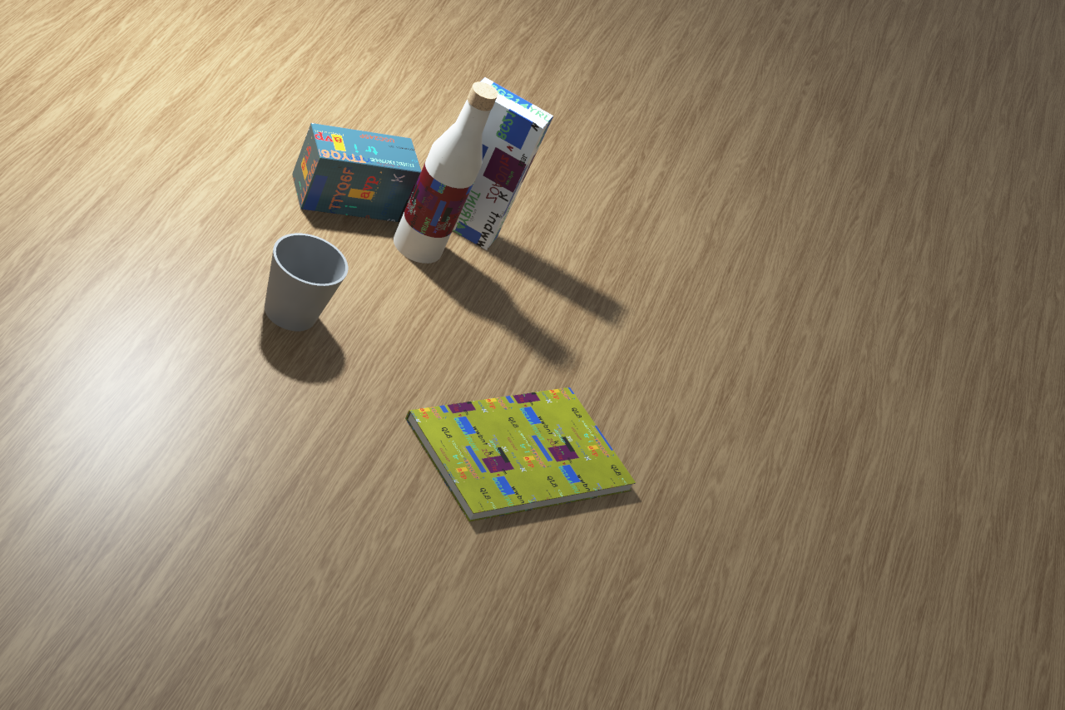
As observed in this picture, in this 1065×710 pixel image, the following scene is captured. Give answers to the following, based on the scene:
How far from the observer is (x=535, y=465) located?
1.97m

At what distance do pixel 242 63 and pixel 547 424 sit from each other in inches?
25.86

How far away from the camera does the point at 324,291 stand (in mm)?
1963

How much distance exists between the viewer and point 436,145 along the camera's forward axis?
209.8cm

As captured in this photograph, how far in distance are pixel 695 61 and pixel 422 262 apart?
777 millimetres

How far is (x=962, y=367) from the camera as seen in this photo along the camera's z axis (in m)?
2.44

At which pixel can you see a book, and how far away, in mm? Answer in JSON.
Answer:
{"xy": [519, 452], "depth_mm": 1977}

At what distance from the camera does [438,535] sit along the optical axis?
73.38 inches

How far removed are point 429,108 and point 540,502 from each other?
0.69 m

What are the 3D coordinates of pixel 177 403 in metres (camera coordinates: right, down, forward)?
(-0.354, 0.048, 1.863)

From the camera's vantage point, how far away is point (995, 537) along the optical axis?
2.20m

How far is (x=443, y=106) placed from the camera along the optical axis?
2.43 m

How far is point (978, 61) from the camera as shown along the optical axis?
3.14m

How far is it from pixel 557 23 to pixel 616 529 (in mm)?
992

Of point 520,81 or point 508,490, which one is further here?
point 520,81

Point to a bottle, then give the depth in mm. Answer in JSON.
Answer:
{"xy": [445, 181], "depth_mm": 2100}

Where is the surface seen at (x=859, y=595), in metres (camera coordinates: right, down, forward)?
(0.356, 0.262, 2.034)

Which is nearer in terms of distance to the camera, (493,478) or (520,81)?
(493,478)

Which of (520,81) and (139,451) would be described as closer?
(139,451)
